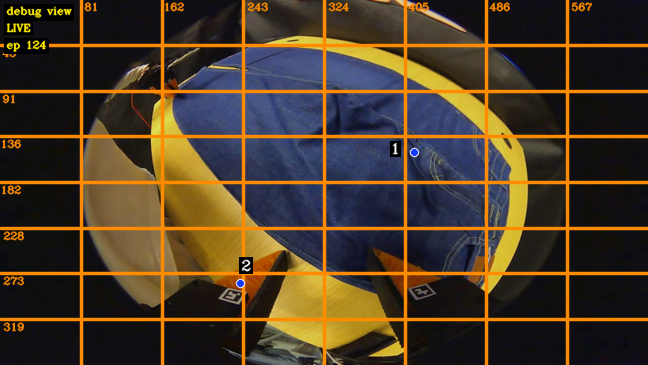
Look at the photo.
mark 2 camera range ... 81 millimetres
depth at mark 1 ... 172 millimetres
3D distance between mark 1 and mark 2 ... 223 millimetres
